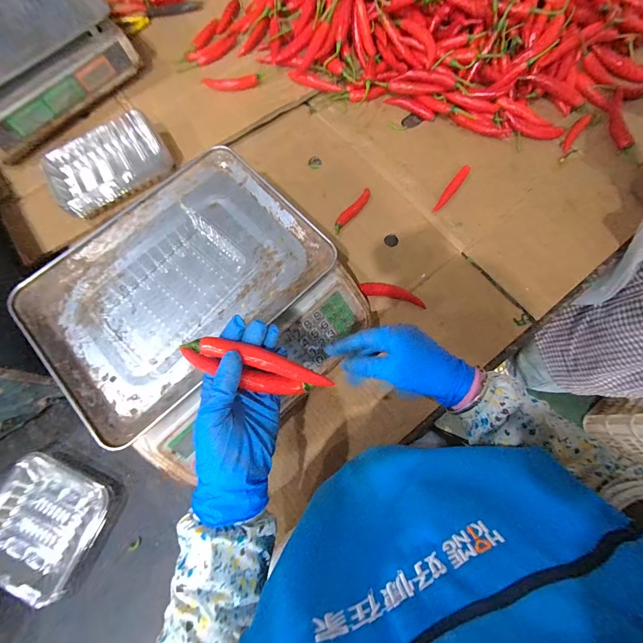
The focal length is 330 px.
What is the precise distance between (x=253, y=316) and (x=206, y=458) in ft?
0.530

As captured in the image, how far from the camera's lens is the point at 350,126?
0.597m

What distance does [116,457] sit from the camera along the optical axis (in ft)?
1.485

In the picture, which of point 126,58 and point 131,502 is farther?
point 126,58

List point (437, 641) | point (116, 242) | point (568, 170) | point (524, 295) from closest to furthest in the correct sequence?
point (437, 641)
point (116, 242)
point (524, 295)
point (568, 170)

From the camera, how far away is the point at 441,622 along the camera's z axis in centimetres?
17.0

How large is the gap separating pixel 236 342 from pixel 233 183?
0.778 feet

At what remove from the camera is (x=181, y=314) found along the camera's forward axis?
0.393 m

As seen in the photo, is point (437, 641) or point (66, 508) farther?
point (66, 508)

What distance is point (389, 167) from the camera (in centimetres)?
56.9

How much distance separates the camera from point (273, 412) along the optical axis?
32.5 cm

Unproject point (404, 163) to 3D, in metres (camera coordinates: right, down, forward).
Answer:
(0.144, -0.274, 0.571)

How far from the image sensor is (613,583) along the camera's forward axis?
6.12 inches

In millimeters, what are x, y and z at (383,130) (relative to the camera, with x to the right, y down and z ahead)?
(111, -343, 590)

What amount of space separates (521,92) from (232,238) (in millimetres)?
581

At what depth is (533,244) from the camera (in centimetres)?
51.6

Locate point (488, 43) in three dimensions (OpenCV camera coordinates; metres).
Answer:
(0.286, -0.479, 0.565)

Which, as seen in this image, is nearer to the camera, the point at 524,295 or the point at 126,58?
the point at 524,295

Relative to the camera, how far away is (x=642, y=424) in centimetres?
97.6

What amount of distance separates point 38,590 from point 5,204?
58.1cm

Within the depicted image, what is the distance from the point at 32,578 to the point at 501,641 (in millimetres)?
522

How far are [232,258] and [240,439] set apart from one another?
0.218m

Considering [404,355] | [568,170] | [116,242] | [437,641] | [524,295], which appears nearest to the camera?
[437,641]
